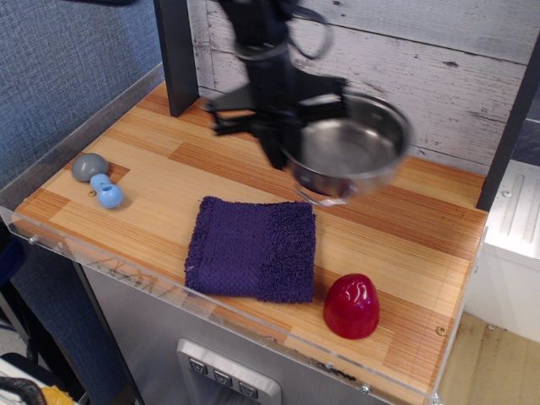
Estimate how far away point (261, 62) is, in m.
0.34
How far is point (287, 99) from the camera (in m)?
0.36
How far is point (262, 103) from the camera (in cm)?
36.1
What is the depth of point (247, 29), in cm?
31.9
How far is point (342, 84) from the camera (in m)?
0.36
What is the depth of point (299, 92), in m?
0.36
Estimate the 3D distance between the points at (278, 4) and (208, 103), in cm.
9.9
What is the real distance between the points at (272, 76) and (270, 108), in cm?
2.6
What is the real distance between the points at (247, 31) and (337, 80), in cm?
7.8
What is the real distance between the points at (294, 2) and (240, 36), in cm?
4.0
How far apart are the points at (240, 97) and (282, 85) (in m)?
0.04
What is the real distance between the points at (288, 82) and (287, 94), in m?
0.01
